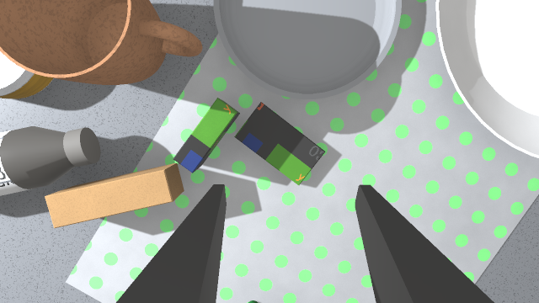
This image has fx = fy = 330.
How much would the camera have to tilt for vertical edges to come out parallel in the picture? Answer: 84 deg.
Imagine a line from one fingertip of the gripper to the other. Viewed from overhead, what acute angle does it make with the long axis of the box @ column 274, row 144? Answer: 37 deg.
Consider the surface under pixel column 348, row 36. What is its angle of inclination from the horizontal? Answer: 0 deg.
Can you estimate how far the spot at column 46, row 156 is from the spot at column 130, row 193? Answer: 6.8 centimeters.
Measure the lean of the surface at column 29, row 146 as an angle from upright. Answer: 57 deg.
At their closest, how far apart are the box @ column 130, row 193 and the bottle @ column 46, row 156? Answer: 0.8 centimeters.
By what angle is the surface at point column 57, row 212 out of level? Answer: 0 deg.
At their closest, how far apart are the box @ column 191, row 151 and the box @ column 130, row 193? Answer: 1.1 centimeters.
